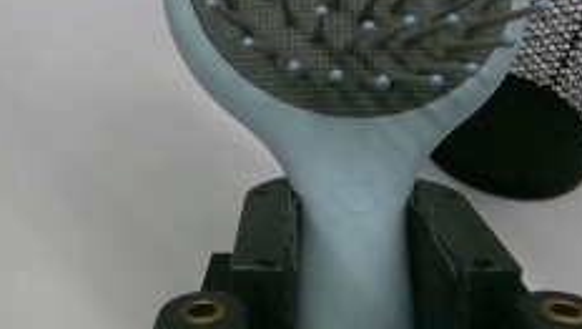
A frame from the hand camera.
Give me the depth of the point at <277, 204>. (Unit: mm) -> 87
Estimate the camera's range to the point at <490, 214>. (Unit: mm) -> 221
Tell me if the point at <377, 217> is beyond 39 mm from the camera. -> yes
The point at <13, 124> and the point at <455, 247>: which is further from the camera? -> point at <13, 124>
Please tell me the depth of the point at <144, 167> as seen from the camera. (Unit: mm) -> 228
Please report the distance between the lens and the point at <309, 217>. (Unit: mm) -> 89
